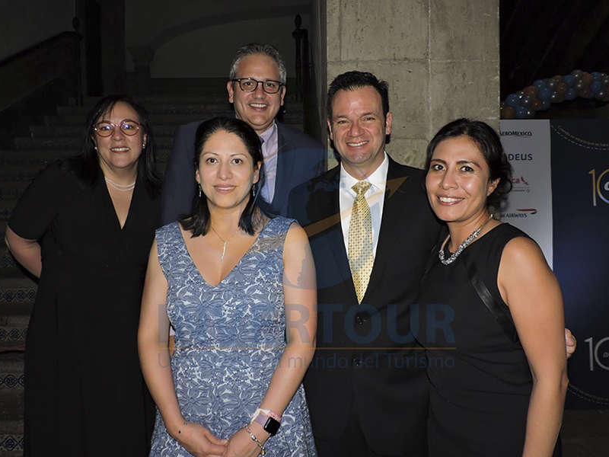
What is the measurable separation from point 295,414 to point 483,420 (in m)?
0.61

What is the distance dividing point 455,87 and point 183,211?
1.62 meters

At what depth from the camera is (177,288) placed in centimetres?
184

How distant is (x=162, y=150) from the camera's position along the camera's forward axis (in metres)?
5.72

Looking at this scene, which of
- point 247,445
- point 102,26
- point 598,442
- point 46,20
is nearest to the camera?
point 247,445

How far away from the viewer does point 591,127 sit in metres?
4.66

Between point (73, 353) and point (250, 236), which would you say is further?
point (73, 353)

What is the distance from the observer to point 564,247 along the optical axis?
4.68 m

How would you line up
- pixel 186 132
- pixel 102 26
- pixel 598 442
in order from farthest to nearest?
pixel 102 26
pixel 598 442
pixel 186 132

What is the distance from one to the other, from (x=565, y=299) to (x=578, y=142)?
135 centimetres

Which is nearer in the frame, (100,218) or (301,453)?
(301,453)

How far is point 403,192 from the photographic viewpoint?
2064 mm

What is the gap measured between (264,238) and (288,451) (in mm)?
718

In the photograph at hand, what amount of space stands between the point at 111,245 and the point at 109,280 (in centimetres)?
15

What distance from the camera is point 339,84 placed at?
214cm

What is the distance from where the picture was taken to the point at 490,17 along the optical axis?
2.91 m

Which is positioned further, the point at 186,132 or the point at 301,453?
the point at 186,132

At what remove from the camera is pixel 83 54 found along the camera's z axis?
9810mm

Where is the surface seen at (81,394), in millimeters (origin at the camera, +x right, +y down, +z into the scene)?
(-946, 703, 2356)

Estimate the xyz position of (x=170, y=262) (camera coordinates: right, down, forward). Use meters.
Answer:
(-0.45, 0.11, 1.87)

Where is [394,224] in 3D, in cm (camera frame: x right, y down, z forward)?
(33, -2, 200)

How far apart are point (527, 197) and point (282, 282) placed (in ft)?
11.4

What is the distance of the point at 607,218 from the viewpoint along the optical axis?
4.65 m
